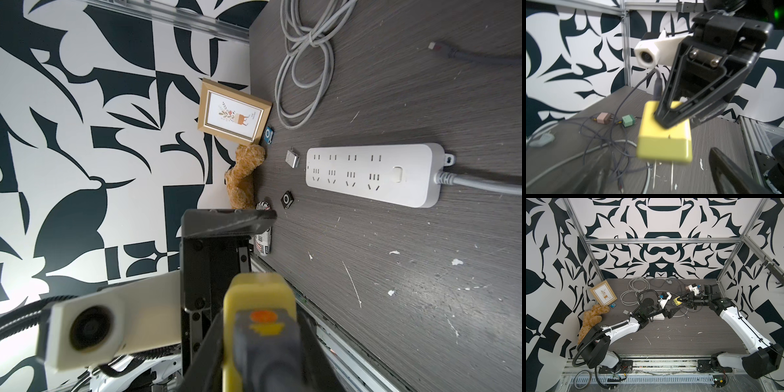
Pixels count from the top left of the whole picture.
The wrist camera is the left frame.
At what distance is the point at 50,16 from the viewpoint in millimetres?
556

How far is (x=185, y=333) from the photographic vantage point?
0.533 feet

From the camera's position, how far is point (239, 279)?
0.093 metres

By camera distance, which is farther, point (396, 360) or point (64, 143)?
point (64, 143)

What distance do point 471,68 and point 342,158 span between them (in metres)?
0.175

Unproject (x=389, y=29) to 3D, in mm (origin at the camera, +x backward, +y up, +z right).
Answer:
(-311, 220, 183)

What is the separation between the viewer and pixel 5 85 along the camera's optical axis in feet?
1.745

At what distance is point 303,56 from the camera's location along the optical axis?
1.575ft

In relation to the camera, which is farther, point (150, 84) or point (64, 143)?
point (150, 84)

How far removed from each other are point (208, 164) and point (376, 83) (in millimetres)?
567

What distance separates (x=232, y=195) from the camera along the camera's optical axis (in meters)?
0.688

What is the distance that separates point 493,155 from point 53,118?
2.850 feet

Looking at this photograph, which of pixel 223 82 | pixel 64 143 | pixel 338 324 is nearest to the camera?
pixel 338 324

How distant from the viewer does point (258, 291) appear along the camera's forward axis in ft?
0.274

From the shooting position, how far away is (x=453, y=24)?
247mm

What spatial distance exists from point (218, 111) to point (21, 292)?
691 millimetres

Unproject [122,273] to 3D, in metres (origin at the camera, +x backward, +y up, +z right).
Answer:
(-0.681, -0.223, -0.428)
